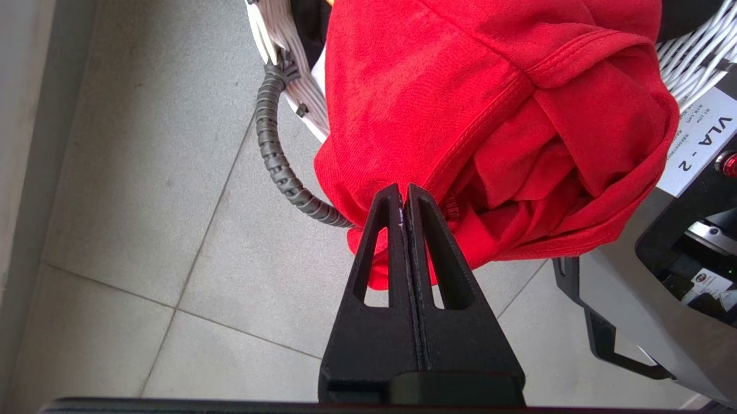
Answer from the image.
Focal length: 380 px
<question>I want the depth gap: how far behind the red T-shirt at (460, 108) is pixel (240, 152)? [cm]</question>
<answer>42.7</answer>
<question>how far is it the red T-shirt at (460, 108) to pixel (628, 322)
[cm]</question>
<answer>48.8</answer>
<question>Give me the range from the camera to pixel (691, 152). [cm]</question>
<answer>39.0</answer>
